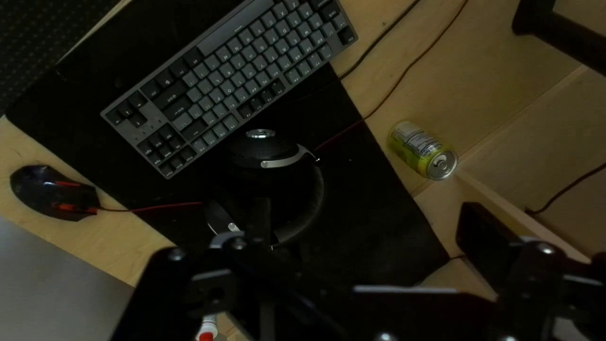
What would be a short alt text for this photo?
Dim overhead view of a cluttered desk
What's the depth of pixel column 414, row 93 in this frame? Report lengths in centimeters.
60.4 centimeters from the camera.
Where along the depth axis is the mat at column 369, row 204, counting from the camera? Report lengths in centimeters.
About 70.4 centimeters.
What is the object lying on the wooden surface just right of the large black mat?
It is a yellow-green drink can lying on its side.
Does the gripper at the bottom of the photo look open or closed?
It's too dark and cut off at the bottom edge to tell for sure.
